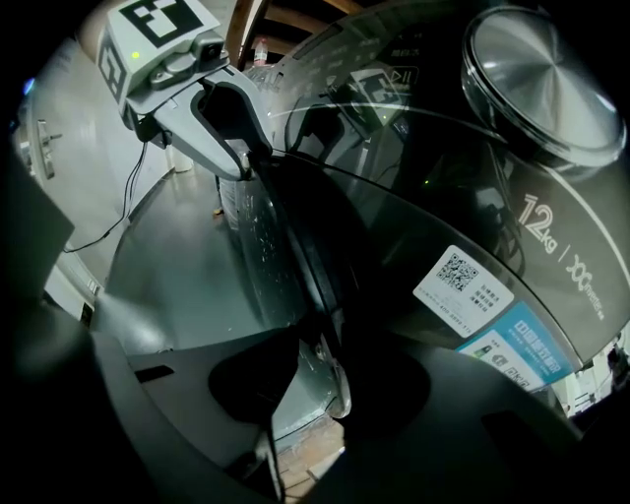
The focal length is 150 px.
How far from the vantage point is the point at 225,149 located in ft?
0.322

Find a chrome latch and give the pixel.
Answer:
(343, 402)

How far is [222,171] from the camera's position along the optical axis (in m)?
0.111

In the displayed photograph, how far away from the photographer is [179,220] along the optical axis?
3.637 ft

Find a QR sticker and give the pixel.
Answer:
(463, 281)

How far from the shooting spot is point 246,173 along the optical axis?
135 millimetres

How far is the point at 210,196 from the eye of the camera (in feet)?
4.965
